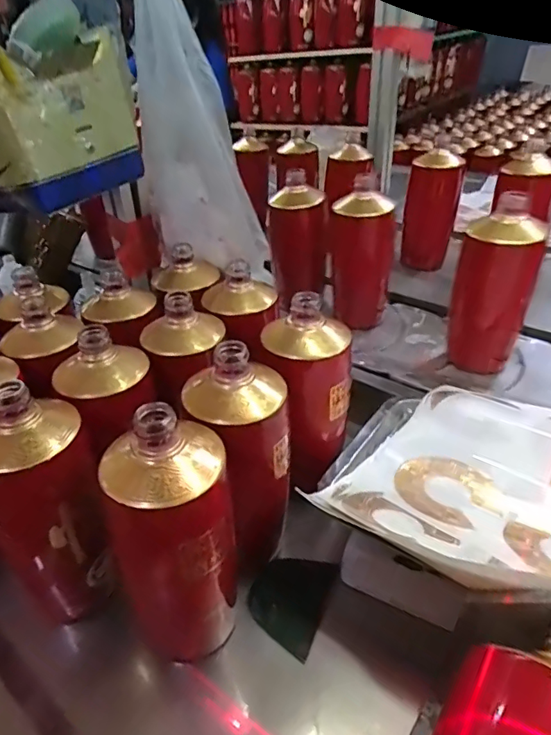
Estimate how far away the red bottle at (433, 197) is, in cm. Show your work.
Endpoints: (443, 139), (417, 270)
Real span: about 21.8 cm
Span in pixels = sqrt((443 - 417)^2 + (270 - 139)^2) = 134 px
Focal length: about 490 px
Distance from the camera = focal length * real span / span in pixels = 490 * 21.8 / 134 = 79.7 cm
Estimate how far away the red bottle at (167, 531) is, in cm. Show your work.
Endpoints: (154, 401), (186, 661)
Real span: about 17.6 cm
Span in pixels = sqrt((186 - 154)^2 + (661 - 401)^2) = 262 px
Distance from the camera = focal length * real span / span in pixels = 490 * 17.6 / 262 = 32.9 cm
